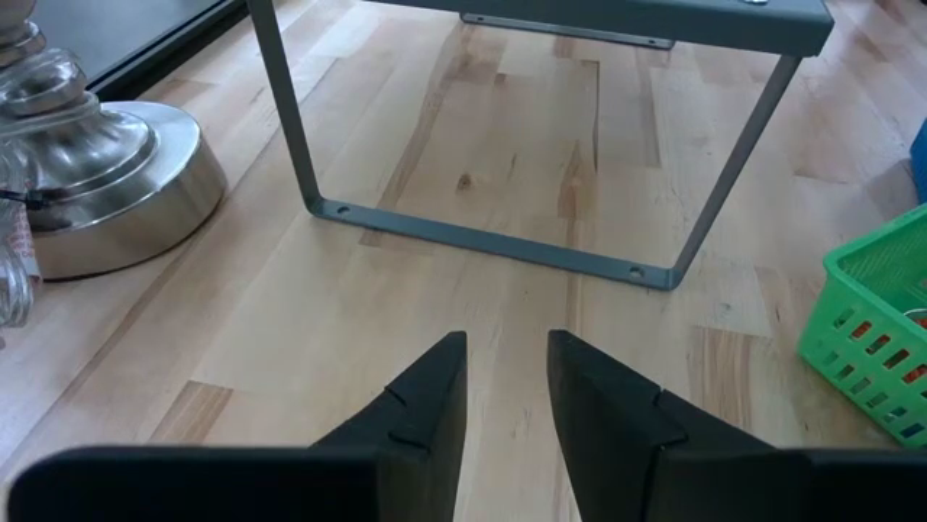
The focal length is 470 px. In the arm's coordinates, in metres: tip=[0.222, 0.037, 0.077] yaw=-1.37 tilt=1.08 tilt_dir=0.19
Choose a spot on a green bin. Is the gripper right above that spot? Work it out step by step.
Green bin: pixel (863, 341)
Going straight down, the gripper lands at: (493, 482)
Gap right in the image: about 0.145 m
Gap up in the image: about 0.040 m
Image right, in the arm's axes = (cos(yaw), sin(yaw)) = (cos(-1.37), sin(-1.37)) = (0.199, -0.980)
Image up, in the arm's axes = (-sin(yaw), cos(yaw)) = (0.980, 0.199)
Move = gap right * image right + gap up * image up = 0.145 * (0.199, -0.980) + 0.040 * (0.980, 0.199) = (0.068, -0.134) m
Goal = tip + move = (0.222, 0.037) + (0.068, -0.134) = (0.290, -0.097) m
Distance to move = sqrt(0.068^2 + (-0.134)^2) = 0.150 m
Lined up (within 0.02 m)? 0.150 >= 0.02, so no
